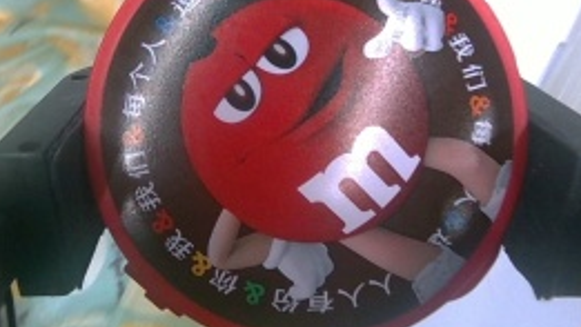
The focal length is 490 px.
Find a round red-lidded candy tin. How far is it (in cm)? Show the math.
Pixel: (306, 112)
Opposite edges: (85, 129), (524, 129)
Size in the image = 524 − 85 = 439 px
Actual size ≈ 7.3 cm
Depth = focal length × actual size ÷ size in the image = 490 × 7.3 ÷ 439 = 8.1 cm
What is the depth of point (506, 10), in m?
0.237
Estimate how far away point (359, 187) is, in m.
0.080
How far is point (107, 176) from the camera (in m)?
0.081
